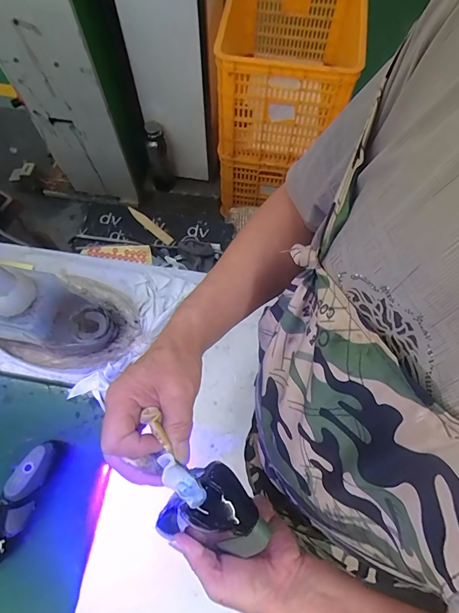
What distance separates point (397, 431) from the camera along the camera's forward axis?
209 millimetres

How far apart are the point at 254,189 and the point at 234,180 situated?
9.4 centimetres

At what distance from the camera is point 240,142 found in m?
1.35

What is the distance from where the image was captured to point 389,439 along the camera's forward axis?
0.707ft

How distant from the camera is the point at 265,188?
5.155ft

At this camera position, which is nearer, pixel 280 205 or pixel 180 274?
pixel 280 205

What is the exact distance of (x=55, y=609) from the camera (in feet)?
1.84

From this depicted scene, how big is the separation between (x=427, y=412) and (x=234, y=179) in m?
1.49

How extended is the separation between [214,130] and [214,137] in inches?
1.49

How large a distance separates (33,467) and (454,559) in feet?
1.91

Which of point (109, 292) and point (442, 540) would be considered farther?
point (109, 292)

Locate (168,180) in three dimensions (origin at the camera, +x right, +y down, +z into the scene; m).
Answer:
(-0.305, -0.624, 1.814)

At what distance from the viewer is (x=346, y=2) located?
1439 mm

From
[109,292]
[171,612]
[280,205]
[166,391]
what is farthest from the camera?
[109,292]

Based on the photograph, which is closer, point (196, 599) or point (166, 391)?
point (166, 391)

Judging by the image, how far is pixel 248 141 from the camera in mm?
1340

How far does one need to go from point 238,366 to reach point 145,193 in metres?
1.37

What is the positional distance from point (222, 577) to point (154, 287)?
1.615ft

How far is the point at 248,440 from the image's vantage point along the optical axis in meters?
0.56

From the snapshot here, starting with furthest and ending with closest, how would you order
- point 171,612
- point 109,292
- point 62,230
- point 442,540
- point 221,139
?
point 62,230 → point 221,139 → point 109,292 → point 171,612 → point 442,540

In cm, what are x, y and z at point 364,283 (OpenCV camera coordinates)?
(8.6, -1.4, 23.2)

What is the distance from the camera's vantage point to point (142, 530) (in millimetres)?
555

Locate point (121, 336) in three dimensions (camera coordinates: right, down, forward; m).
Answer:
(-0.198, 0.054, 0.667)
